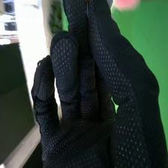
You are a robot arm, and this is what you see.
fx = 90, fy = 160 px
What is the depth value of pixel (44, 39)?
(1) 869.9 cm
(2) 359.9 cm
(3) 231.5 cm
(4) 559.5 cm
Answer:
(3)
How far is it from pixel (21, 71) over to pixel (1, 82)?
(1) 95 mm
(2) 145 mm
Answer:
(1)
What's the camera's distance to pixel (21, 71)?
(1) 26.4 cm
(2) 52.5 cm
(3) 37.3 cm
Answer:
(2)
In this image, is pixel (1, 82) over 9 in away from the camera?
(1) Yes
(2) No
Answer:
(1)
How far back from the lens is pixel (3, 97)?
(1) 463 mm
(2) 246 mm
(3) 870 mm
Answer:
(1)
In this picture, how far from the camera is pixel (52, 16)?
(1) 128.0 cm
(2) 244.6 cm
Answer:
(2)
